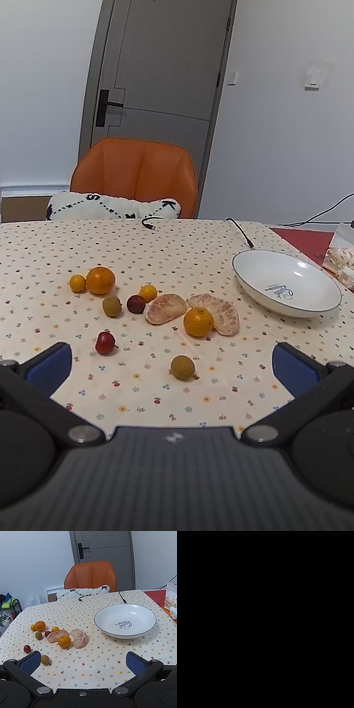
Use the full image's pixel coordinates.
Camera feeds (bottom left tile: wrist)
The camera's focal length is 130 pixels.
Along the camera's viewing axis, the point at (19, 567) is 1.7 m out.
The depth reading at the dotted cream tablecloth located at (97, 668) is 0.3 m.
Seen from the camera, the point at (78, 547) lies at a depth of 1.7 m.
